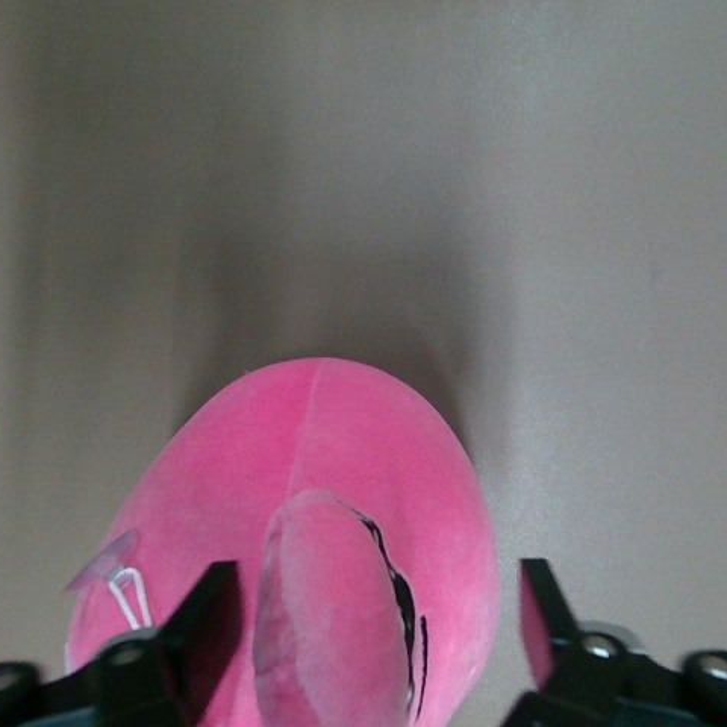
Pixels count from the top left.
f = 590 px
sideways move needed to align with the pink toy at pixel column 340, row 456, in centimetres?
1.3 centimetres to the left.
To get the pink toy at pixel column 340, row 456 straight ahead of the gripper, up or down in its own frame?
Up.
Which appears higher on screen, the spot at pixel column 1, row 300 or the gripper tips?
The spot at pixel column 1, row 300.
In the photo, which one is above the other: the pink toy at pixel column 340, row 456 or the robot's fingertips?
The pink toy at pixel column 340, row 456.
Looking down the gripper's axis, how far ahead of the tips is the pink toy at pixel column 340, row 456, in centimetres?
1.8 centimetres.
